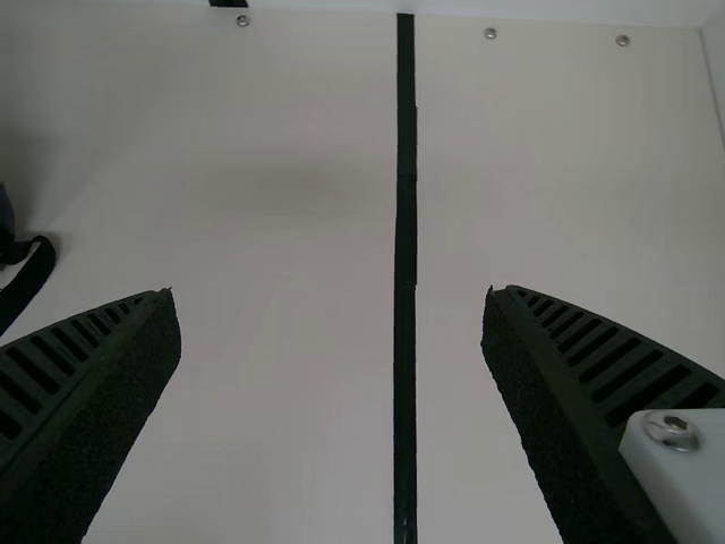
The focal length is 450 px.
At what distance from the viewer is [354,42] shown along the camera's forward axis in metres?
0.451

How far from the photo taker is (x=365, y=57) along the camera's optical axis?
17.60 inches

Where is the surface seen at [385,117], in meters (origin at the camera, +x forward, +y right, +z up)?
(0.429, 0.021, 0.149)

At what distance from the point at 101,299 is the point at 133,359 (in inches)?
13.10

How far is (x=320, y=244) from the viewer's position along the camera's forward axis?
0.392 m

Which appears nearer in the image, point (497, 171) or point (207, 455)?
point (207, 455)

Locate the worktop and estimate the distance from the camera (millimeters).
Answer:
(284, 432), 349 millimeters

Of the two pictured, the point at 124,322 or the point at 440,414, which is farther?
the point at 440,414

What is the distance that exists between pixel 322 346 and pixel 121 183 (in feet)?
0.777

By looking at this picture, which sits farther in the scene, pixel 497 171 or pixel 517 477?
pixel 497 171

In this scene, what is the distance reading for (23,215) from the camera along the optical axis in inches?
15.40

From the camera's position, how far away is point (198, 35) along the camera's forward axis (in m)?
0.448

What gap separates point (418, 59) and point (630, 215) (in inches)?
10.02

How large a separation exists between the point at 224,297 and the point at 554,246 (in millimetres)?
293

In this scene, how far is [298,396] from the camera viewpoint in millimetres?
357

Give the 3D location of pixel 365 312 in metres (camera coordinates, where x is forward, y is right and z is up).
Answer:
(0.377, 0.002, -0.034)

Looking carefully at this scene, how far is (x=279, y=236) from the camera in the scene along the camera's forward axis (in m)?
0.393

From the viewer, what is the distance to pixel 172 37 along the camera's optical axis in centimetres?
44.7
